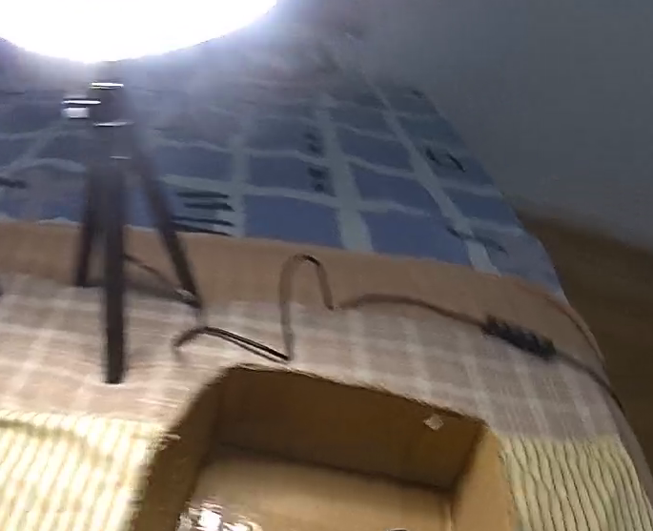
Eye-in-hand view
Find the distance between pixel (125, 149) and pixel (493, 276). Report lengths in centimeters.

~41.0 centimetres

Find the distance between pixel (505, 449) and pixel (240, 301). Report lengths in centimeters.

~24.4 centimetres

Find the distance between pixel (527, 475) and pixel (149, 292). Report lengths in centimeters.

~33.2 centimetres

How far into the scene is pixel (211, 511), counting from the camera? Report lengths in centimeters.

~29.3 centimetres

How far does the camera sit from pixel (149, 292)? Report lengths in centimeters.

~48.0 centimetres

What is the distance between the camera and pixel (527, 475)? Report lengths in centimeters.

~36.8 centimetres

